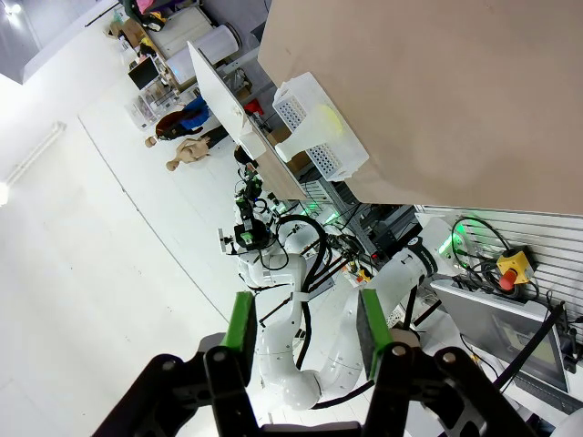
[request] How much distance separates the camera from point (x=508, y=324)? (in cm) Reply in plain English.
[reply] I'd estimate 80 centimetres.
[request] Compared with point (x=104, y=269), is point (x=263, y=55) closer to the camera? Return a boolean.
[reply] true
[request] From where this photo was taken, how far away is point (x=201, y=23)? (in cm) Reply in plain English.
[reply] Its depth is about 326 centimetres.
